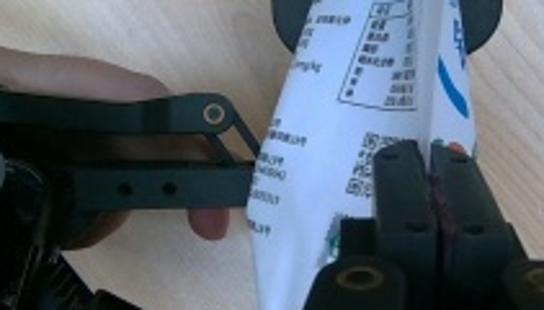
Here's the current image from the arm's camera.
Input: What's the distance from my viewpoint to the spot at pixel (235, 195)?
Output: 0.169 m
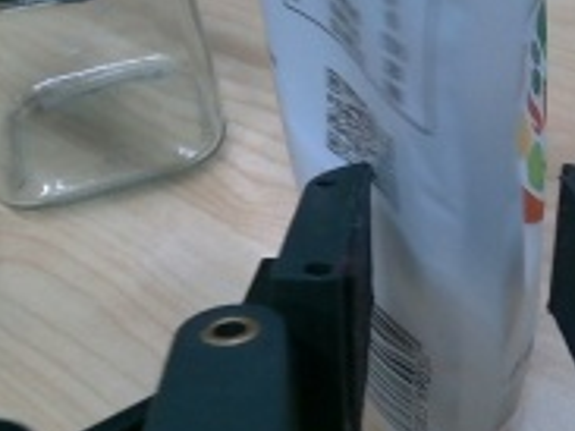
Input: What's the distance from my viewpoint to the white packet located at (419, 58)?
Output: 0.082 m
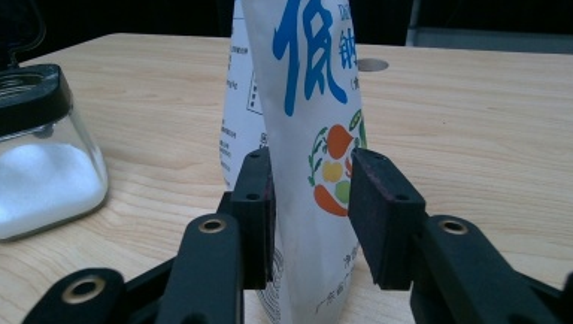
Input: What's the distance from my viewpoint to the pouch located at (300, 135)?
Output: 0.089 m
